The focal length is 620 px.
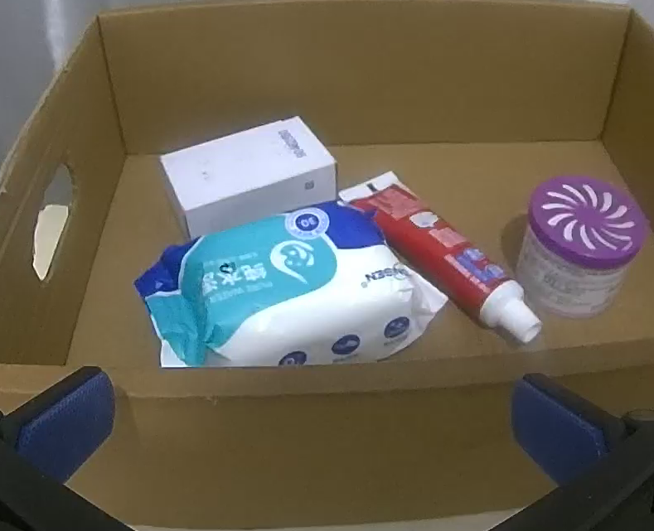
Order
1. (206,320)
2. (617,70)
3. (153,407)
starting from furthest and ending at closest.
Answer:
1. (617,70)
2. (206,320)
3. (153,407)

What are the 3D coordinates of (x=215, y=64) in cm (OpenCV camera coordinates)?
(-7.5, -13.5, 40.1)

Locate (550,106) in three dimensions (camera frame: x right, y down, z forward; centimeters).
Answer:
(16.5, -11.6, 42.9)

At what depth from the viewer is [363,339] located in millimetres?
294

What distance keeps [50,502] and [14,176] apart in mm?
230

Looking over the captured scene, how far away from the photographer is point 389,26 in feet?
1.281

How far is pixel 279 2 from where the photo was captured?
37.9 cm

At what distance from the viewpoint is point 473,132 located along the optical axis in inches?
17.41

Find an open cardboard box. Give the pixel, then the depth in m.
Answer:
(311, 431), 0.206 m

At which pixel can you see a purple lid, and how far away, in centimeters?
(584, 244), 31.0 centimeters

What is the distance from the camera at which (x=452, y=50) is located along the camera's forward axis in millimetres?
401

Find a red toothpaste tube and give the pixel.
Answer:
(448, 265)

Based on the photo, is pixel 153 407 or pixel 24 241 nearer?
pixel 153 407

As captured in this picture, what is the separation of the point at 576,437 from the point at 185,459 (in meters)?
0.154

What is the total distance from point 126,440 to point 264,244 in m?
0.122

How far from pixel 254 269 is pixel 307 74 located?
0.182 metres

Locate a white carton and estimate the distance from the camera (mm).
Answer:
(248, 175), 367 mm

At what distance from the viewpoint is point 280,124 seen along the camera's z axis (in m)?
0.401

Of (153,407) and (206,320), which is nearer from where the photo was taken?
(153,407)

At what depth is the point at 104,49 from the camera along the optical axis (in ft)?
1.273

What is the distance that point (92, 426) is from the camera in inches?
4.82
